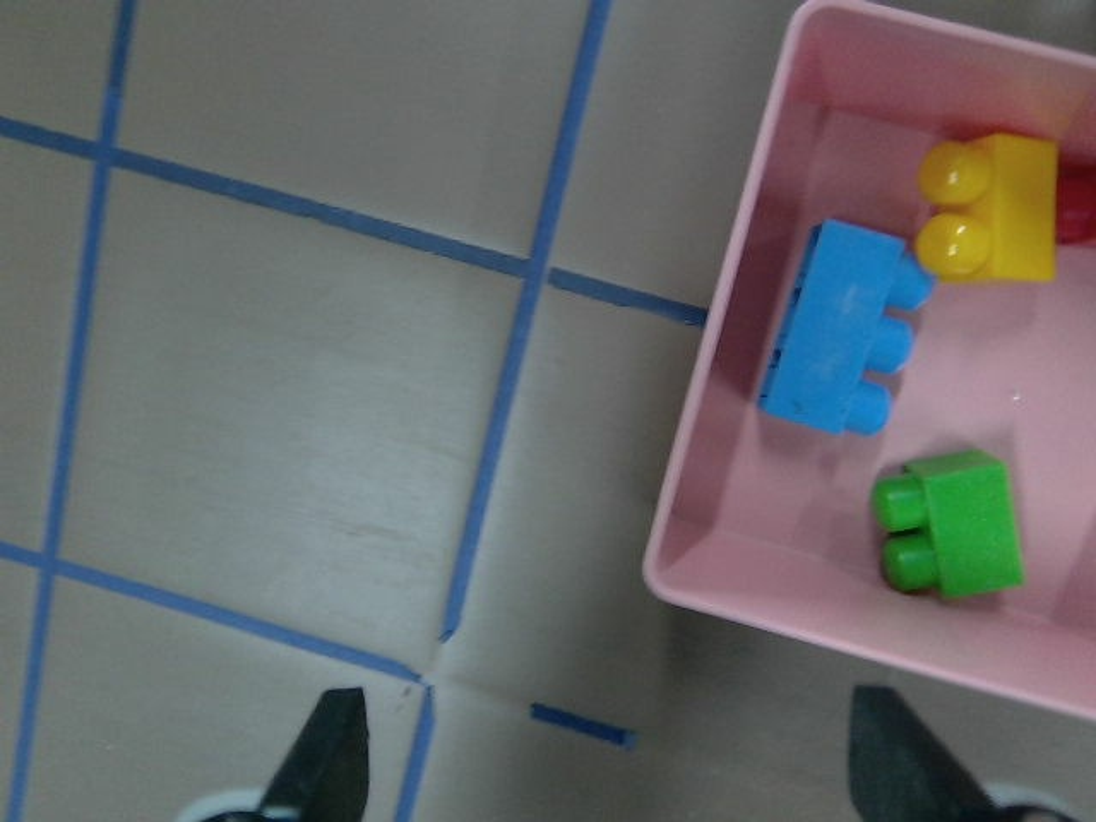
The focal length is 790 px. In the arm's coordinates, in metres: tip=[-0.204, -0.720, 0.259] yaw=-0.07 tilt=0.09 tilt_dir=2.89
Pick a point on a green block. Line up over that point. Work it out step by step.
Green block: pixel (946, 514)
Where the gripper would land: (621, 471)
Offset right in the picture ≈ 0.153 m
Offset up in the picture ≈ -0.015 m
Picture right, in the arm's axes = (cos(yaw), sin(yaw)) = (cos(-0.07), sin(-0.07)) = (0.998, -0.070)
Picture up, in the arm's axes = (-sin(yaw), cos(yaw)) = (0.070, 0.998)
Move = offset right * picture right + offset up * picture up = 0.153 * (0.998, -0.070) + (-0.015) * (0.070, 0.998) = (0.152, -0.026) m
Target = tip + move = (-0.204, -0.720) + (0.152, -0.026) = (-0.052, -0.746) m
Length of the move = sqrt(0.152^2 + (-0.026)^2) = 0.154 m
Already lined up (within 0.02 m)? 0.154 >= 0.02, so no
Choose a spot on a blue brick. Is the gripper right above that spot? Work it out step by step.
Blue brick: pixel (839, 334)
Where the gripper would land: (621, 471)
Offset right in the picture ≈ 0.102 m
Offset up in the picture ≈ 0.071 m
Picture right, in the arm's axes = (cos(yaw), sin(yaw)) = (cos(-0.07), sin(-0.07)) = (0.998, -0.070)
Picture up, in the arm's axes = (-sin(yaw), cos(yaw)) = (0.070, 0.998)
Move = offset right * picture right + offset up * picture up = 0.102 * (0.998, -0.070) + 0.071 * (0.070, 0.998) = (0.107, 0.064) m
Target = tip + move = (-0.204, -0.720) + (0.107, 0.064) = (-0.097, -0.656) m
Length of the move = sqrt(0.107^2 + 0.064^2) = 0.125 m
Lined up (within 0.02 m)? 0.125 >= 0.02, so no
